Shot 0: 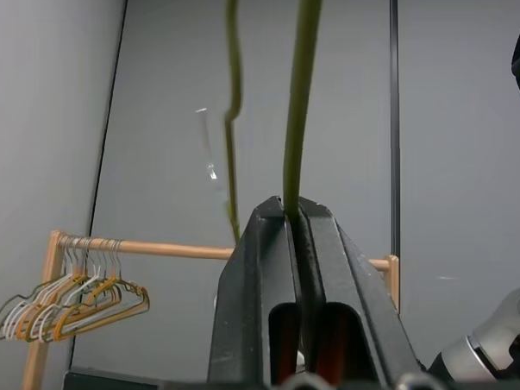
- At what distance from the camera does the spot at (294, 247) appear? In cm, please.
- 7.7 cm
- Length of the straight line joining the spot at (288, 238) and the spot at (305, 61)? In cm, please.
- 3.6 cm
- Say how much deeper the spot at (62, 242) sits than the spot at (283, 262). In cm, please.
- 65.5 cm
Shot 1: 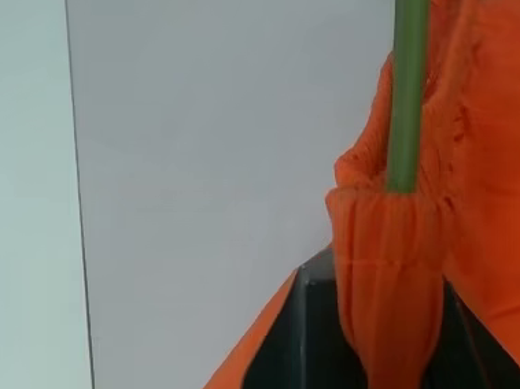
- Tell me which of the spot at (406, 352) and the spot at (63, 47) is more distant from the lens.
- The spot at (63, 47)
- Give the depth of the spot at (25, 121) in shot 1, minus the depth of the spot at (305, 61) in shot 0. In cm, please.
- 33.3 cm
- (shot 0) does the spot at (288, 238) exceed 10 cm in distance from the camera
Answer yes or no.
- No
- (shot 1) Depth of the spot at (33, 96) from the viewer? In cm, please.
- 40.6 cm
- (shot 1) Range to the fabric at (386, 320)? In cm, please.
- 5.8 cm
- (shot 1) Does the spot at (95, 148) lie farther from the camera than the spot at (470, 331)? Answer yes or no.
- Yes
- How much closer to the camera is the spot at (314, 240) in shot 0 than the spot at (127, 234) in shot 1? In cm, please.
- 24.5 cm
